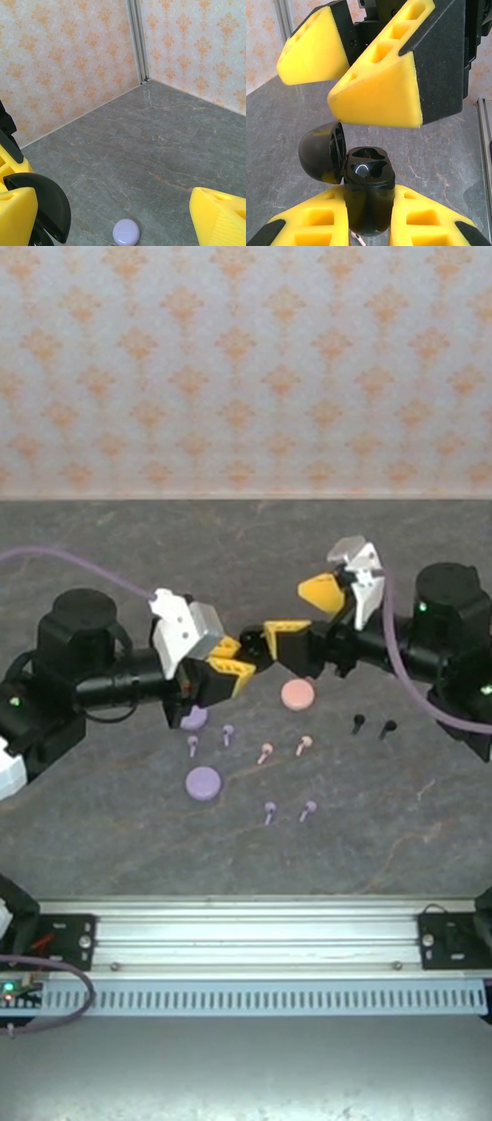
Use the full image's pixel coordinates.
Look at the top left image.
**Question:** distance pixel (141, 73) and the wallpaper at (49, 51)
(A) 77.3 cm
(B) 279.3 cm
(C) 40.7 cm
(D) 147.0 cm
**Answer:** C

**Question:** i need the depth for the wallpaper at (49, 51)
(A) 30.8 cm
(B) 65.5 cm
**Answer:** B

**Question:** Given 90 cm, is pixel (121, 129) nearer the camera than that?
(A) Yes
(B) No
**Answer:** A

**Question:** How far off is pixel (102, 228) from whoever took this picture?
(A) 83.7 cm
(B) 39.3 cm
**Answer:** B

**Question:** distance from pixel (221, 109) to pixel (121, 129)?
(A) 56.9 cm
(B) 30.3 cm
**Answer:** B

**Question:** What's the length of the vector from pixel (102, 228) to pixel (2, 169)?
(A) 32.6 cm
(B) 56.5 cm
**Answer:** A

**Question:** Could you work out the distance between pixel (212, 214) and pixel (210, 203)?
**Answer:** 0.4 cm

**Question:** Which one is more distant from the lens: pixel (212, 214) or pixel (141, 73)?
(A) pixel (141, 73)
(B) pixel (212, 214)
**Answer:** A

